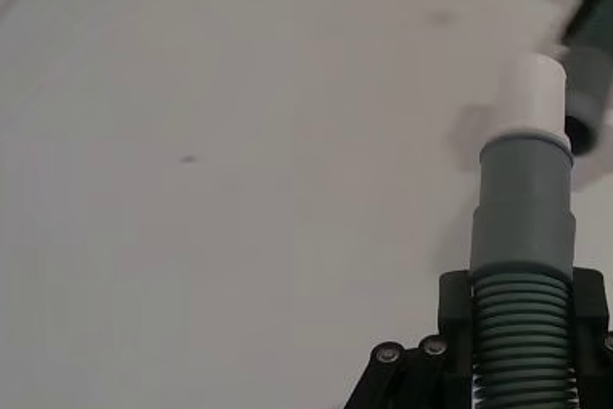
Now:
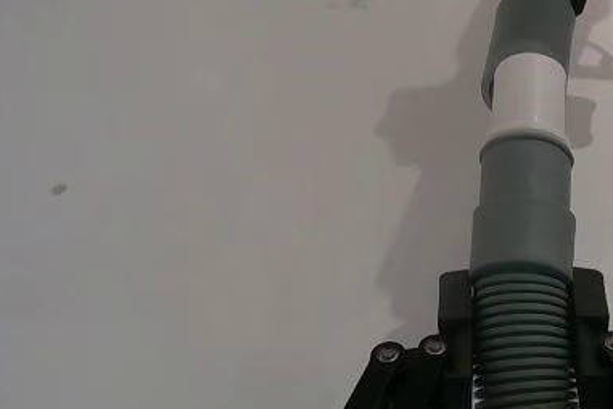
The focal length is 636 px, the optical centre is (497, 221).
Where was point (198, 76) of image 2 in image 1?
[303, 75]
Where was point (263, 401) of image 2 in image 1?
[334, 351]
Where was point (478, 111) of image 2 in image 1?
hidden
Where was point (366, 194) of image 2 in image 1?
[432, 192]
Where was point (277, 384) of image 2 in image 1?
[347, 339]
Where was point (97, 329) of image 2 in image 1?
[211, 277]
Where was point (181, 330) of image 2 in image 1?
[275, 287]
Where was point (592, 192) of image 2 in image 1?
out of view
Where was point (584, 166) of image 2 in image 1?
out of view
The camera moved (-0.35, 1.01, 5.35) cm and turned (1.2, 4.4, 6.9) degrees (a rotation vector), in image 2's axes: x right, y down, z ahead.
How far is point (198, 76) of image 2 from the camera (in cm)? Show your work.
Same point in image 1: (303, 75)
Lens distortion: small
With the camera's turn undone = (303, 75) rotated by (-1.2, -4.4, -6.9) degrees = (233, 113)
Parallax in y = 113 − 76 = 37 px
Pixels from centre = 113 − 221 = -108 px
Depth = (focal length × move down − pixels from centre × move ahead) / parallax = (636 × 1.01 − (-108) × 5.35) / 37 = (642.36 − (-577.8)) / 37 = 1220.16 / 37 = 33.0 cm
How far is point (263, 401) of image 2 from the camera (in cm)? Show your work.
Same point in image 1: (334, 351)
Lens distortion: small
With the camera's turn undone = (334, 351) rotated by (-1.2, -4.4, -6.9) degrees = (298, 390)
Parallax in x = 298 − 263 = 35 px
Pixels from centre = 298 − 497 = -199 px
Depth = (focal length × move right − pixels from centre × move ahead) / parallax = (636 × (-0.35) − (-199) × 5.35) / 35 = (-222.6 − (-1064.65)) / 35 = 842.05 / 35 = 24.1 cm
